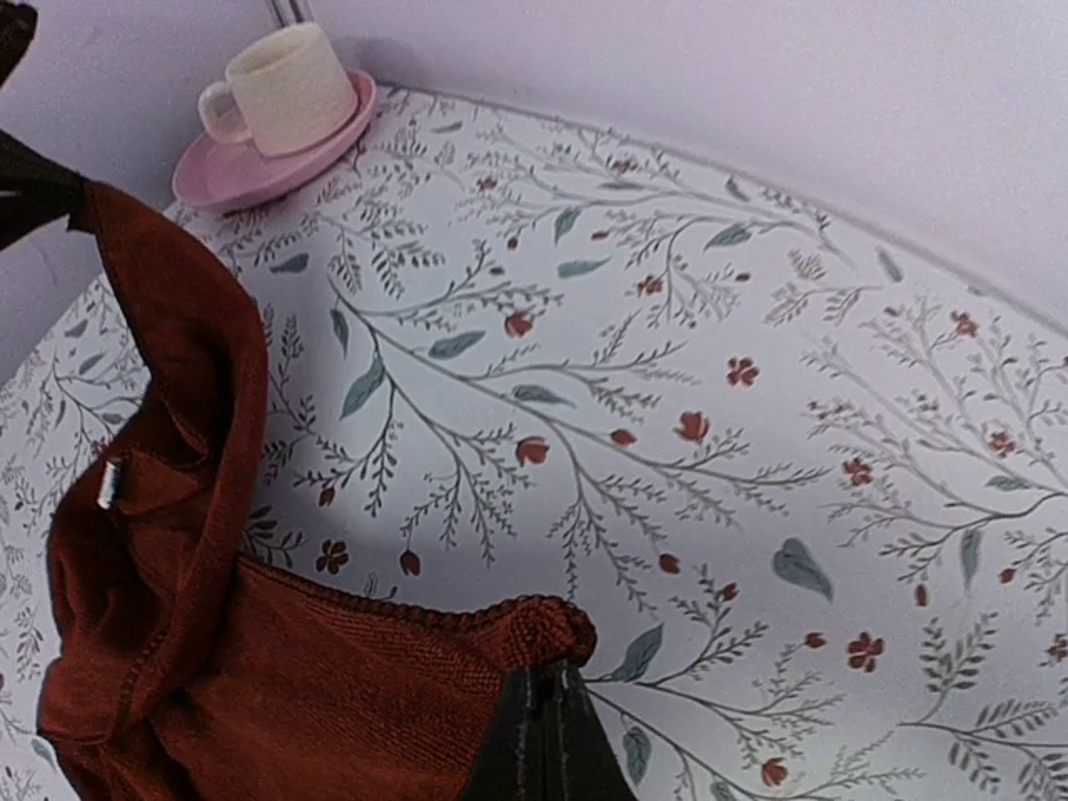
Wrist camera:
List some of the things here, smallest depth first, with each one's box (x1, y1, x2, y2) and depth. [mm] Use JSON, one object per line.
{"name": "white mug", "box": [199, 23, 359, 157], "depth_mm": 375}
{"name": "pink saucer", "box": [172, 72, 375, 214], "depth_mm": 436}

